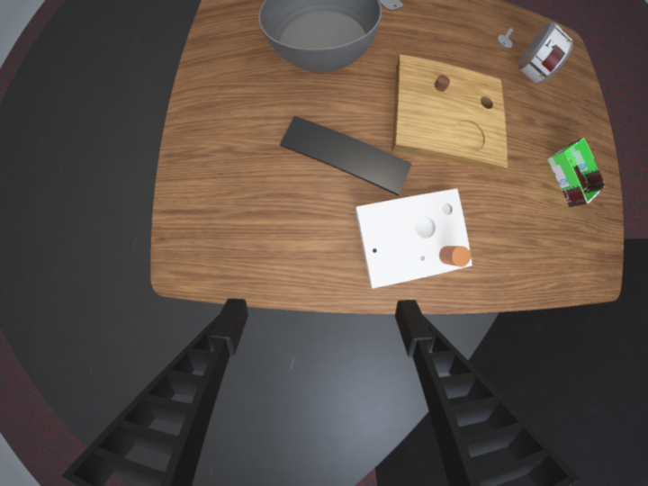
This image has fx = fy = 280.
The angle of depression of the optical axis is 86 degrees.
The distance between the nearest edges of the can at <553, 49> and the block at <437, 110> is 46 mm.
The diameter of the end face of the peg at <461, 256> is 17 mm.
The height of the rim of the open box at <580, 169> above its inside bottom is 32 mm.
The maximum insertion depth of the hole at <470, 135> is 3 mm.
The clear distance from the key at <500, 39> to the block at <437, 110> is 88 mm.
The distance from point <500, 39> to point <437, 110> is 190 mm.
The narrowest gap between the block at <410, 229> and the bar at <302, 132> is 6 mm.
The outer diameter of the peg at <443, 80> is 13 mm.
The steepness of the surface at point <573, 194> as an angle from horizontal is 90 degrees.
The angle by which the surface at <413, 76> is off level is 0 degrees.
